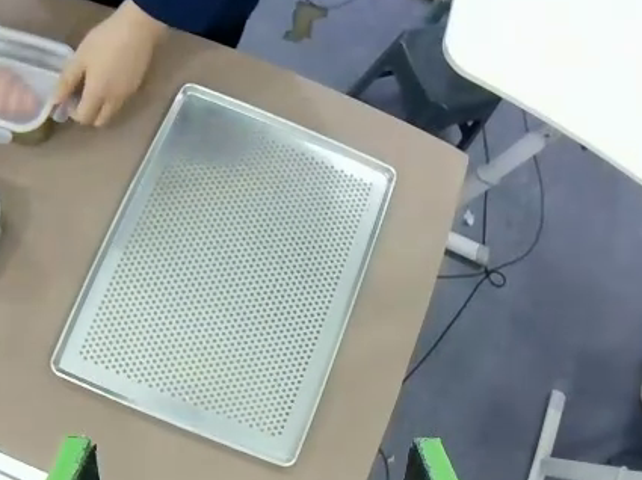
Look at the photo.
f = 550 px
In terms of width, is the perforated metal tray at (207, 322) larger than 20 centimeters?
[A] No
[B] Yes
B
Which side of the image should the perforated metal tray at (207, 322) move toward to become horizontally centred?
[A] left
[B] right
B
